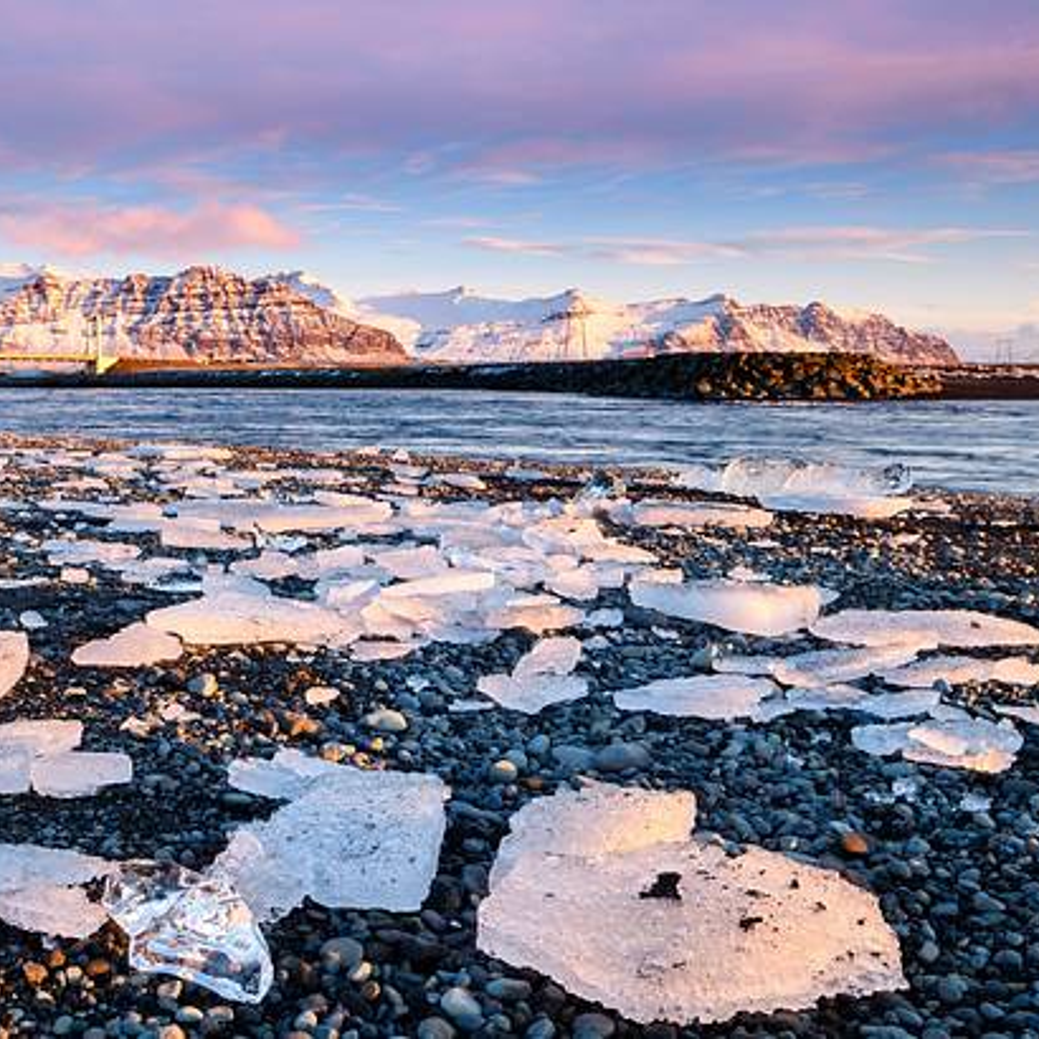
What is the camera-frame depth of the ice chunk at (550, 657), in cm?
477.5
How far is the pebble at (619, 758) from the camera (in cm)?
369.5
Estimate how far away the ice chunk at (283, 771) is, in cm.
352.4
